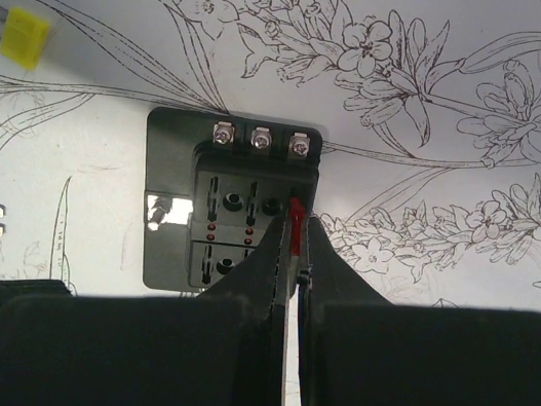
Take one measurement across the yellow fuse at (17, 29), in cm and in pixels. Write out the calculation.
True span ≈ 1.9 cm
Endpoints: (5, 55), (27, 11)
Apparent span = √((27 - 5)² + (55 - 11)²) = 49 px
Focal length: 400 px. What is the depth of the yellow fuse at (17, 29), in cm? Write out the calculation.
Distance = focal length × true span / apparent span = 400 × 1.9 / 49 = 15.5 cm
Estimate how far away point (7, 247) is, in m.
0.179
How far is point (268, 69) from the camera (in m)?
0.158
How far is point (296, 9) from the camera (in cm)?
15.1
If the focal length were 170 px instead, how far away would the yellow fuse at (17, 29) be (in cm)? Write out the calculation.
Distance = focal length × true span / apparent span = 170 × 1.9 / 49 = 6.6 cm
